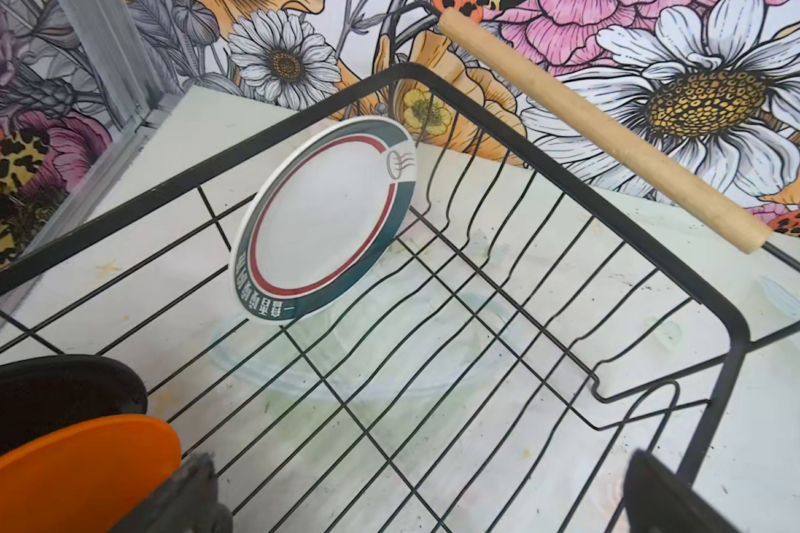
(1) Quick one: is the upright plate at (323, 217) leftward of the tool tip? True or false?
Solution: True
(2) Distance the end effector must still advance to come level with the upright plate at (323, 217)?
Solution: 23.9 cm
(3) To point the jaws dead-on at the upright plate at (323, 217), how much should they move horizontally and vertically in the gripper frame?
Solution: 7.4 cm to the left, then 4.1 cm down
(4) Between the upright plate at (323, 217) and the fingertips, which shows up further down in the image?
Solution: The fingertips
